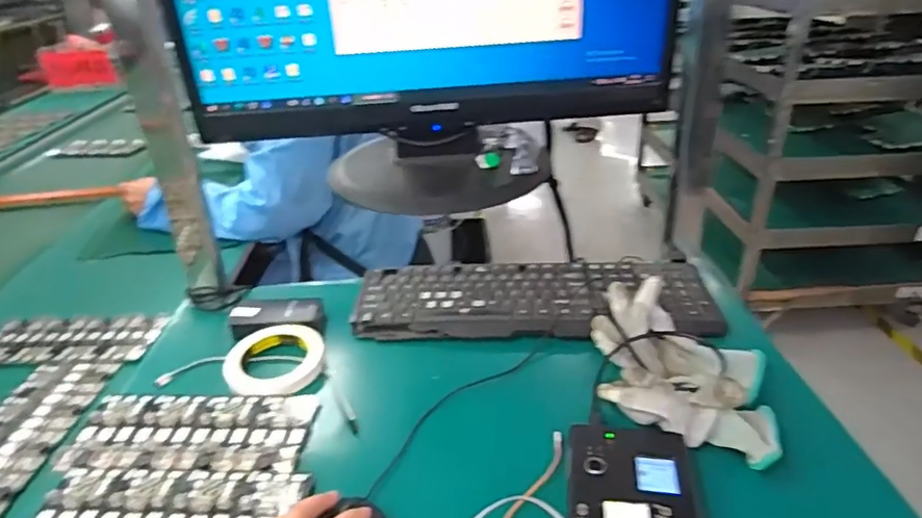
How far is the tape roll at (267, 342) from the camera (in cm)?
66.4
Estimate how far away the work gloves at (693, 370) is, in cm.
59.7
